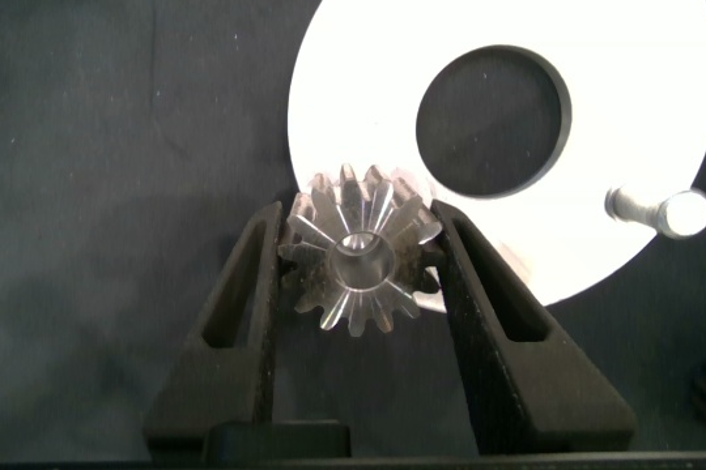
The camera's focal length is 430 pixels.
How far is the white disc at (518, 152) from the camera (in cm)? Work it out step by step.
True size ≈ 13.6 cm
Edge pixels: (290, 152), (704, 152)
Apparent size = 704 - 290 = 414 px
Depth = focal length * true size / apparent size = 430 * 13.6 / 414 = 14.1 cm
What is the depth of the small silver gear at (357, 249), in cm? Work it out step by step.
True size ≈ 4.2 cm
Edge pixels: (338, 322), (378, 169)
Apparent size = sqrt((378 - 338)^2 + (322 - 169)^2) = 158 px
Depth = focal length * true size / apparent size = 430 * 4.2 / 158 = 11.4 cm
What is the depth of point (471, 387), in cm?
8.9
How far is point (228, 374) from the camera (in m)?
0.07
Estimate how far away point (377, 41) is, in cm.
13.8
